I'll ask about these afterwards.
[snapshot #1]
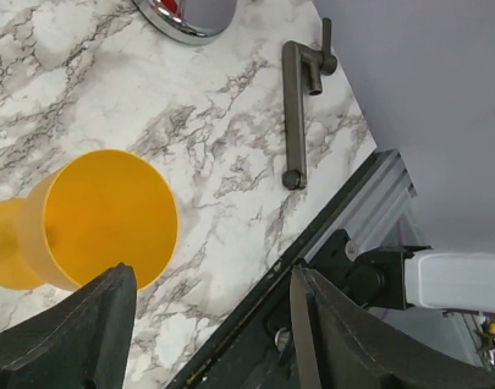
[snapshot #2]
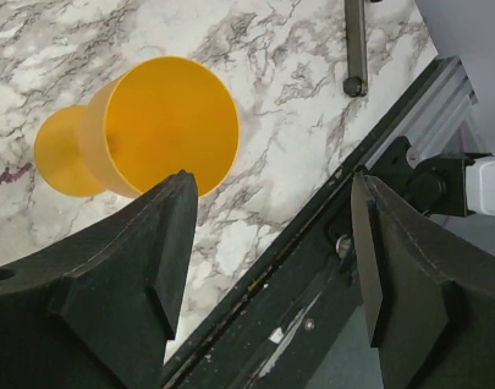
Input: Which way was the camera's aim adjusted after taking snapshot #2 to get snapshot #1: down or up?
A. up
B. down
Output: A
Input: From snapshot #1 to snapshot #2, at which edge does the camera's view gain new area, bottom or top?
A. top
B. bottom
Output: B
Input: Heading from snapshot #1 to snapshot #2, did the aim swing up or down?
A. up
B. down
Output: B
